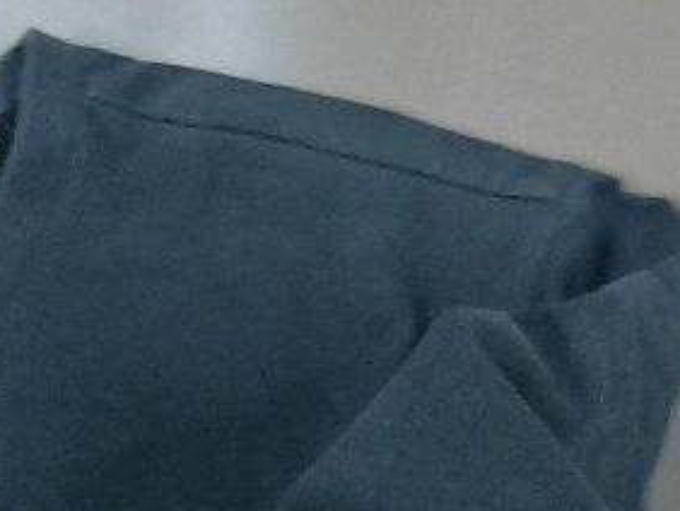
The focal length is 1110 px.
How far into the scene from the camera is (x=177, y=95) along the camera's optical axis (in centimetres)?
31.4

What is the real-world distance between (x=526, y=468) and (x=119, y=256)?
0.479ft

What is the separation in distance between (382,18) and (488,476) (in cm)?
17.7

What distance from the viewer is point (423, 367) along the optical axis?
0.651ft

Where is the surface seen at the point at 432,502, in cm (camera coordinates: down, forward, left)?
(4.0, 17.8, -1.5)

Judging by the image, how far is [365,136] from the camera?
0.30 m

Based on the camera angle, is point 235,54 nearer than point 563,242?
No

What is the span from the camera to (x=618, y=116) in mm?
304

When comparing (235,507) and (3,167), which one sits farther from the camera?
(3,167)

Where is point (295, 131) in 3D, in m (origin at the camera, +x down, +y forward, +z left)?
(-0.033, 0.304, 0.012)

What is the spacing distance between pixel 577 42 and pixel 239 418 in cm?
13.9

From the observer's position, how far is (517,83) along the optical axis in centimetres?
31.1

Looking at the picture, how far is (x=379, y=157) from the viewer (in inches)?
11.71

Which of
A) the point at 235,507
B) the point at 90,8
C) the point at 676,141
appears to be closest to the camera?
the point at 235,507

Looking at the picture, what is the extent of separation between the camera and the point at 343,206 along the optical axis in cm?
29.1

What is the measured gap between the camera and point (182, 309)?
284 mm

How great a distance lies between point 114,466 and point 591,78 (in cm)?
16.3

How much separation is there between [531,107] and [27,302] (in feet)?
0.47

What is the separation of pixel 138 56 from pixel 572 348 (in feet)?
0.55

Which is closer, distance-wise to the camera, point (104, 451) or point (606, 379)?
point (606, 379)

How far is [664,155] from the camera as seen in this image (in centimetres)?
29.9

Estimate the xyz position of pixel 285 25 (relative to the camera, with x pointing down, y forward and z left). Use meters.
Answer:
(-0.066, 0.330, 0.016)

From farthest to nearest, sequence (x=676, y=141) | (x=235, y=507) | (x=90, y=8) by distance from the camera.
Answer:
1. (x=90, y=8)
2. (x=676, y=141)
3. (x=235, y=507)
